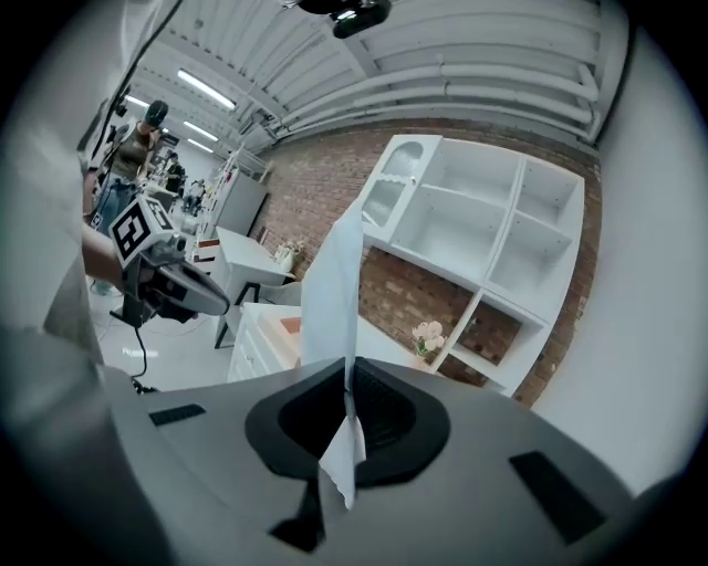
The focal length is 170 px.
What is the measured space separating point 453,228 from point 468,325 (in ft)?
1.704

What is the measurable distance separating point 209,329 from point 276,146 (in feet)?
12.101

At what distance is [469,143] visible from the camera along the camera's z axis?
580 mm

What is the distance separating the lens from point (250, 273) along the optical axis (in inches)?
46.17

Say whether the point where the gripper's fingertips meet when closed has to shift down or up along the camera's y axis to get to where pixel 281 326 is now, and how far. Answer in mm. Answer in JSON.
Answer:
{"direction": "down", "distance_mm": 120}

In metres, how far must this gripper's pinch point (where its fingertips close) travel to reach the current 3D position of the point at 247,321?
0.700

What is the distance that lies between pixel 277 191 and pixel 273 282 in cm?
162.1

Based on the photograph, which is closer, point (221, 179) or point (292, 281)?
point (292, 281)

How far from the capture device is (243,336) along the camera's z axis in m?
0.631

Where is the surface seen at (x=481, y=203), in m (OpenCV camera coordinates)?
(0.522, -0.305, 0.555)

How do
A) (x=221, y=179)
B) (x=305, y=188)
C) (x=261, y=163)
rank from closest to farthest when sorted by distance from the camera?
(x=305, y=188), (x=221, y=179), (x=261, y=163)

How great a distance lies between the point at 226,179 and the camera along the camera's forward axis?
1.983 metres

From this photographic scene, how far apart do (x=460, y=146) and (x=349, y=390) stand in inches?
41.79

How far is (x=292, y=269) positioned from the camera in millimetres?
1589

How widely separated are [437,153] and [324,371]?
1015 mm

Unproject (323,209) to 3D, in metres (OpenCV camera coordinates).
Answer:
(-0.293, -0.663, 1.529)

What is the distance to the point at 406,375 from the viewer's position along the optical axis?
81mm

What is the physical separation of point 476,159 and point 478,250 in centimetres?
48.0

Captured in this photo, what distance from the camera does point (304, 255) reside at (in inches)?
60.66

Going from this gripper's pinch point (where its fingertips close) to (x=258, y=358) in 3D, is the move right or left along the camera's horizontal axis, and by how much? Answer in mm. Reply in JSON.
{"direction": "left", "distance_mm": 355}

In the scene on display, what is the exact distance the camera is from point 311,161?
186.7 centimetres

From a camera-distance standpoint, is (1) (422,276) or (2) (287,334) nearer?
(2) (287,334)

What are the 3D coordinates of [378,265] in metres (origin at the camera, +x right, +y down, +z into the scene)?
(0.163, -0.083, 1.093)

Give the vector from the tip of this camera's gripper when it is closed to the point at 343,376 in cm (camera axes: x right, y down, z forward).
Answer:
(0.0, 0.9, -1.0)

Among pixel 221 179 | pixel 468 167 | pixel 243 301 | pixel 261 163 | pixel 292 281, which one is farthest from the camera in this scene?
pixel 261 163

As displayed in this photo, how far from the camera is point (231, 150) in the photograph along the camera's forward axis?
3.122 metres

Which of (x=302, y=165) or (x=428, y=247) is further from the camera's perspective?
(x=302, y=165)
